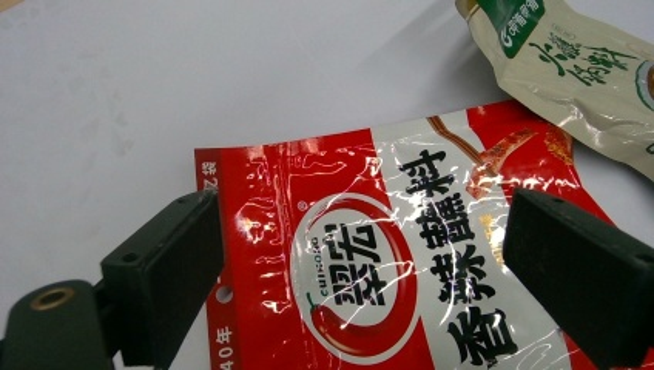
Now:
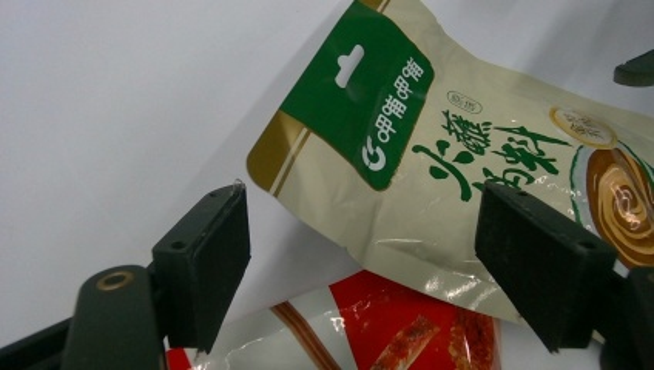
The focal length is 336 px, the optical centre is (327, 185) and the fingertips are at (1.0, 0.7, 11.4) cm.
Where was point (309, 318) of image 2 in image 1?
[451, 126]
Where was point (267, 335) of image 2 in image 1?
[423, 133]
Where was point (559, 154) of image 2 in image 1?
[629, 62]
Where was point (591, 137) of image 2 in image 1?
out of view
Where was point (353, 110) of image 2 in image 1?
[499, 9]
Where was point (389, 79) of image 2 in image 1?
[517, 3]
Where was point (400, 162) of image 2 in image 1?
[520, 48]
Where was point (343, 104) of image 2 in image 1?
[493, 5]
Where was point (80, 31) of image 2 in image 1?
out of view
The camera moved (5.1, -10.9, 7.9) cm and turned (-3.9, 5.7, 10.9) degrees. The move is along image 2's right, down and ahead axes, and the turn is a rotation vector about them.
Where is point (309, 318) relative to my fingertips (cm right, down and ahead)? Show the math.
Match in image 1: (451, 126)
Lens distortion: small
With the camera's turn undone = (451, 126) rotated by (3.9, -5.7, -10.9) degrees = (401, 85)
Parallax in y = 85 - 318 = -233 px
Pixels from centre = 85 - 185 = -100 px
Depth = (focal length * move down - pixels from centre * move ahead) / parallax = (336 * (-10.9) - (-100) * 7.9) / (-233) = (-3662.4 - (-790)) / (-233) = -2872.4 / (-233) = 12.3 cm
Right of the camera = (x - centre x) * depth / focal length = (309 - 327) * 12.3 / 336 = -0.7 cm
Down from the camera = (y - centre y) * depth / focal length = (318 - 185) * 12.3 / 336 = 4.9 cm
From the fingertips = (right, down, depth) - fingertips = (-0.7, 4.9, 12.3) - (1.0, 0.7, 11.4) = (-1.7, 4.2, 0.9) cm
Between the fingers? no
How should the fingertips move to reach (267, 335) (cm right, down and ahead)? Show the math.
Match in image 1: (423, 133)
Lens distortion: small
With the camera's turn undone = (423, 133) rotated by (3.9, -5.7, -10.9) degrees = (376, 97)
Parallax in y = 97 - 335 = -238 px
Pixels from centre = 97 - 185 = -88 px
Depth = (focal length * move down - pixels from centre * move ahead) / parallax = (336 * (-10.9) - (-88) * 7.9) / (-238) = (-3662.4 - (-695.2)) / (-238) = -2967.2 / (-238) = 12.5 cm
Right of the camera = (x - centre x) * depth / focal length = (267 - 327) * 12.5 / 336 = -2.2 cm
Down from the camera = (y - centre y) * depth / focal length = (335 - 185) * 12.5 / 336 = 5.6 cm
From the fingertips = (right, down, depth) - fingertips = (-2.2, 5.6, 12.5) - (1.0, 0.7, 11.4) = (-3.2, 4.9, 1.1) cm
Between the fingers? no
